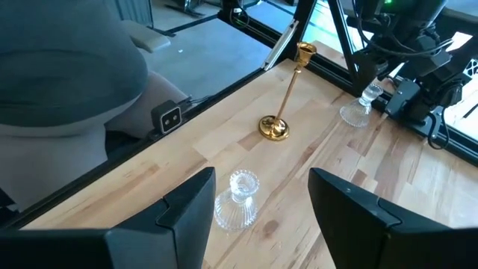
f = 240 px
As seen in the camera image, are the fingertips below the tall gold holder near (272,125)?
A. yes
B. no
A. yes
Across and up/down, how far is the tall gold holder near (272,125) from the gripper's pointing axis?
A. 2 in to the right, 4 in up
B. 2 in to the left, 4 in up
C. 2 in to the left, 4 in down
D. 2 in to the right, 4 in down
D. 2 in to the right, 4 in down
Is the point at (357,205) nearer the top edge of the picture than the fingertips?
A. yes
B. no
B. no
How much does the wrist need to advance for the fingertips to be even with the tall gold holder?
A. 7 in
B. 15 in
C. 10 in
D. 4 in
B. 15 in
